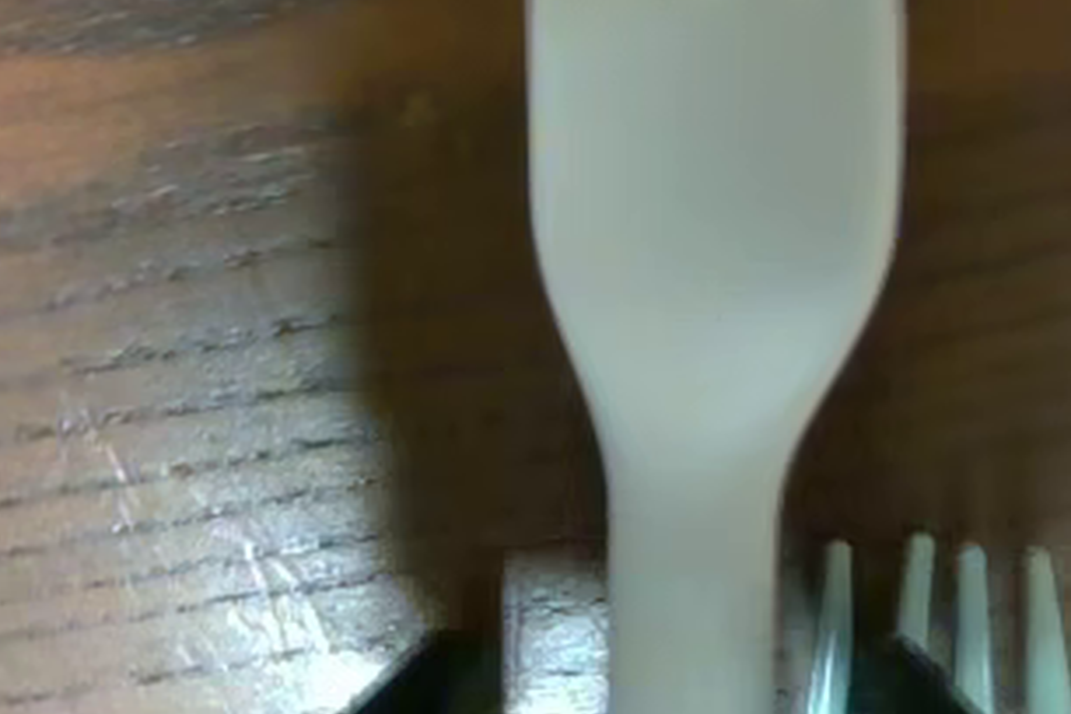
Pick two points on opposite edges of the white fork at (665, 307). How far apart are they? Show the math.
Actual size ~ 2.3 cm
Edge pixels: (553, 310), (871, 303)
Size in the image = sqrt((871 - 553)**2 + (310 - 303)**2) = 318 px
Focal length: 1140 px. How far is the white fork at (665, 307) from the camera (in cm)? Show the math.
Depth = focal length * actual size / size in the image = 1140 * 2.3 / 318 = 8.2 cm
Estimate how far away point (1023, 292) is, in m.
0.088
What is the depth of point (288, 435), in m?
0.092
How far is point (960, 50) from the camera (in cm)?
8.2
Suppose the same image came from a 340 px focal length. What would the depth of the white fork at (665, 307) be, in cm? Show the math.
Depth = focal length * actual size / size in the image = 340 * 2.3 / 318 = 2.5 cm
